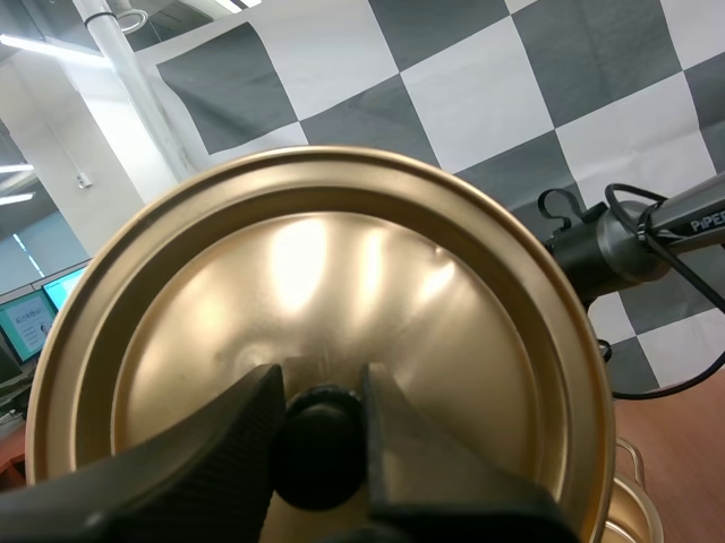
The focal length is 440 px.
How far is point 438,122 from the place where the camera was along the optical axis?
61.1 cm

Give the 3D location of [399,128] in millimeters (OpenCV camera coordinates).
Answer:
(41, -201, 622)

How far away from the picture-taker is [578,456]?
0.438ft

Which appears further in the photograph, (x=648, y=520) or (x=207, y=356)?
(x=648, y=520)

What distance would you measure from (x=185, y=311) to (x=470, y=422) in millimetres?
101

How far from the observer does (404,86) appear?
60.8 centimetres

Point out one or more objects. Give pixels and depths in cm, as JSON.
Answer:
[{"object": "round gold lid", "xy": [341, 260], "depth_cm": 14.8}]

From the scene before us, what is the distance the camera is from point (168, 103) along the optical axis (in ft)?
2.14

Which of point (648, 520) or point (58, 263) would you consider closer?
point (648, 520)

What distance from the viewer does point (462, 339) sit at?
0.14 metres

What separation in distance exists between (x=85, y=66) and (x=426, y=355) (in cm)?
491.3

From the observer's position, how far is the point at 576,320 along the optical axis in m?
0.14

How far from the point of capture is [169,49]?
639mm

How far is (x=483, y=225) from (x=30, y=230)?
564.9 centimetres

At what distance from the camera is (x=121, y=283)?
139 mm

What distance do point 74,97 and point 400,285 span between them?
15.799 feet

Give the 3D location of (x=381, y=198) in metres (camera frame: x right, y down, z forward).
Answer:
(0.004, -0.024, 0.147)

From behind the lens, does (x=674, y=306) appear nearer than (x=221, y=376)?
No
